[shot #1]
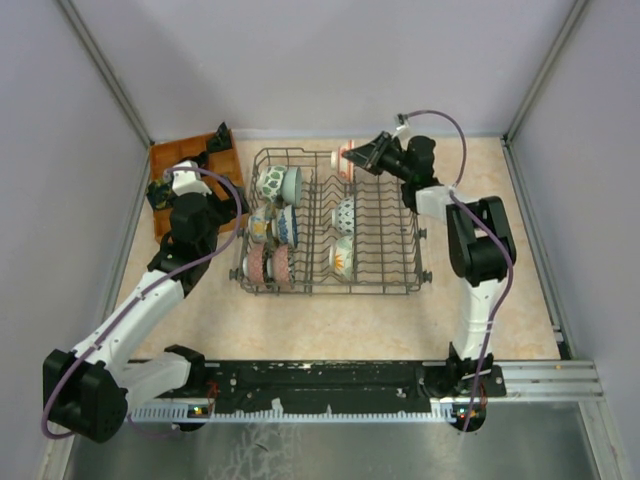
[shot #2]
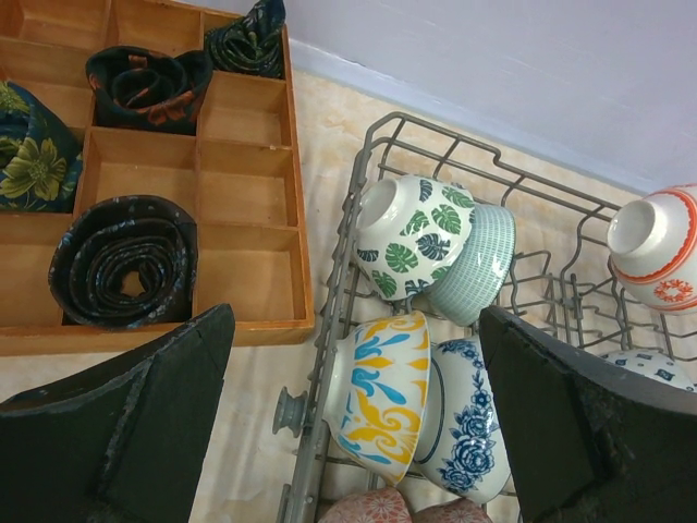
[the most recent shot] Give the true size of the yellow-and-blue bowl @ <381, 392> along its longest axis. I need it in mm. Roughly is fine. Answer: It's 95 millimetres long.
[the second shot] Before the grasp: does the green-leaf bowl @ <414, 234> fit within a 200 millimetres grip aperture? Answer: Yes
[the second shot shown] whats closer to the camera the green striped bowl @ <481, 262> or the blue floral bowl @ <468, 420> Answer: The closer one is the blue floral bowl.
